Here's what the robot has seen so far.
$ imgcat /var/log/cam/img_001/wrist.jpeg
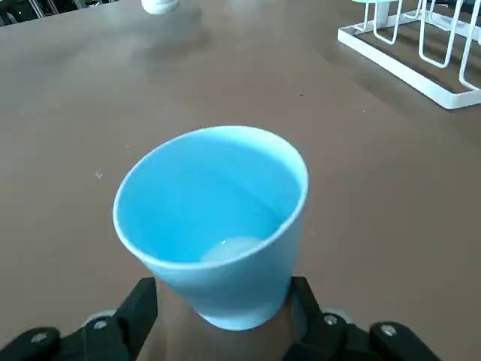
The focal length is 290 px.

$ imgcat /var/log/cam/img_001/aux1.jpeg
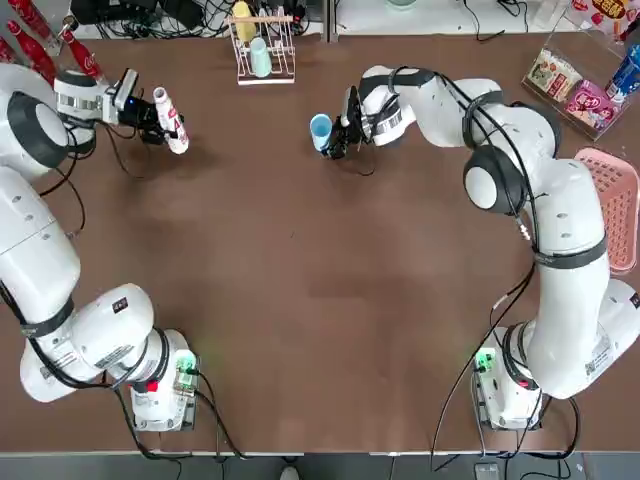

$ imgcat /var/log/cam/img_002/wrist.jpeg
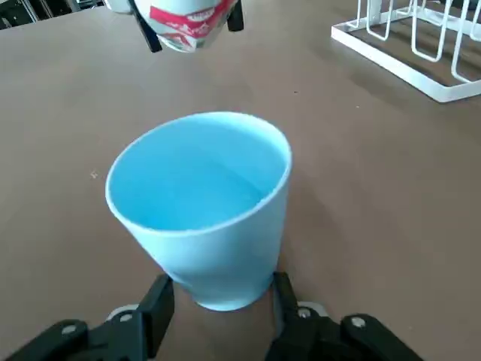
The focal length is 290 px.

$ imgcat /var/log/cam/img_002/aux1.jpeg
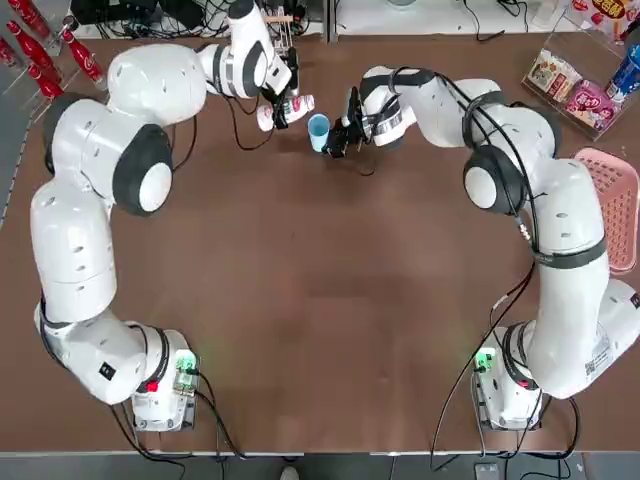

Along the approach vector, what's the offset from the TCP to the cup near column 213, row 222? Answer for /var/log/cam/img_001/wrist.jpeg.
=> about 1.2 cm
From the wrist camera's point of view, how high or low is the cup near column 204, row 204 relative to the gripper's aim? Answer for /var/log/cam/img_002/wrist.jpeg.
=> up: 4.3 cm
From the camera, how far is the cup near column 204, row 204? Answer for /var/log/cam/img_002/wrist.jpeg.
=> about 15.3 cm
